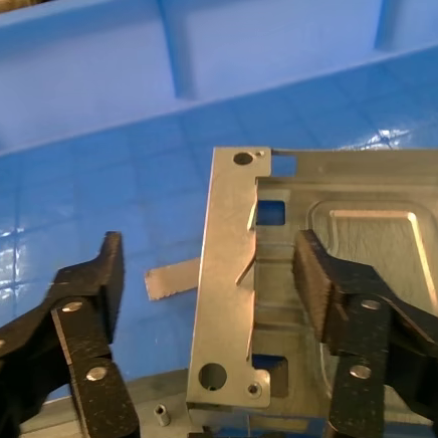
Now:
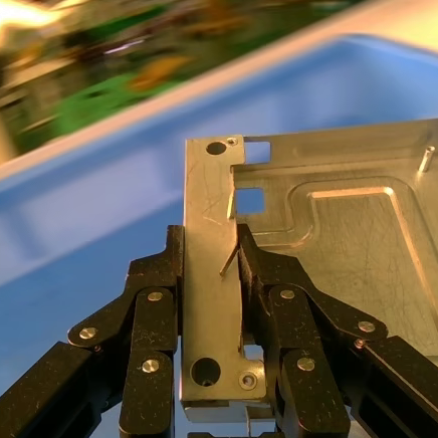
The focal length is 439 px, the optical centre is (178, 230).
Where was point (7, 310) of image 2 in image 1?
[148, 164]
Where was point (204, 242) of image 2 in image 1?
moved
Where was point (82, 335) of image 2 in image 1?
on the gripper
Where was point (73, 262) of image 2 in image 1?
[236, 123]
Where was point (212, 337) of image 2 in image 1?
moved
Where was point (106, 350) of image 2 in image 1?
on the gripper
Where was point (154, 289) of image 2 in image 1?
on the gripper
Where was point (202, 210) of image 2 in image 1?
moved
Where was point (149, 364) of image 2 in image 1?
on the gripper
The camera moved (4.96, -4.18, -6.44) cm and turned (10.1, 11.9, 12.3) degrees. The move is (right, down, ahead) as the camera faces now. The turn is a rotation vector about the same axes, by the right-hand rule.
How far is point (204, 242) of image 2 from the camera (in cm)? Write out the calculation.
Same point in image 1: it moved, so can't triangulate
Estimated depth ≈ 15.9 cm
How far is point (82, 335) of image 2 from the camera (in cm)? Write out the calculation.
Same point in image 1: it moves with the camera, so can't triangulate
Estimated depth ≈ 10.7 cm
